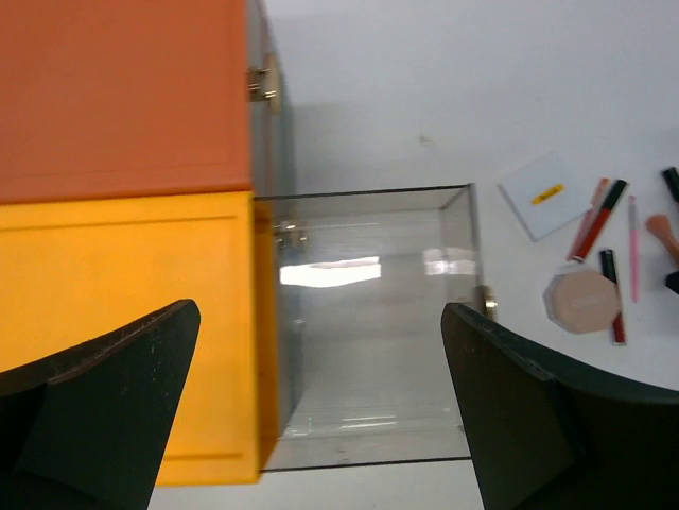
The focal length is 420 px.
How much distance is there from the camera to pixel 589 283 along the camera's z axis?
0.425 meters

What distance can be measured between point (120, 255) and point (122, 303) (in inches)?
1.10

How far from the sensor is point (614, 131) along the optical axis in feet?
1.538

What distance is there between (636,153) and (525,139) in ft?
0.408

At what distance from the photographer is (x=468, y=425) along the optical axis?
122 mm

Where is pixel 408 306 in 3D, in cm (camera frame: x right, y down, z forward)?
(8.2, 5.0, 45.8)

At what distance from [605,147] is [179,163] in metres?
0.463

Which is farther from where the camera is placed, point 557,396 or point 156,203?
point 156,203

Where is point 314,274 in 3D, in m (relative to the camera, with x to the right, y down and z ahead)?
(-0.023, 0.015, 0.467)

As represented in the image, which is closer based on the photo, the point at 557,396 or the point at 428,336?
the point at 557,396

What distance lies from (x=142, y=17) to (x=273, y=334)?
0.713ft

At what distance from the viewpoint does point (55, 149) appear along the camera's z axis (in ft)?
0.815

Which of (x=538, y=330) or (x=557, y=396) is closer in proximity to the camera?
(x=557, y=396)

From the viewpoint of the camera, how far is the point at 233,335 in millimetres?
232

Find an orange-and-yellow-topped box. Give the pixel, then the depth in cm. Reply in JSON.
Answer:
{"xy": [127, 213], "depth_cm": 24.2}

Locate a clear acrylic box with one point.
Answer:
(371, 351)

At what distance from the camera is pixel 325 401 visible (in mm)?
451

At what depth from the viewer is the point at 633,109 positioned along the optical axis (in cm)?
47.1

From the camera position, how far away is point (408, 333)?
45.5cm
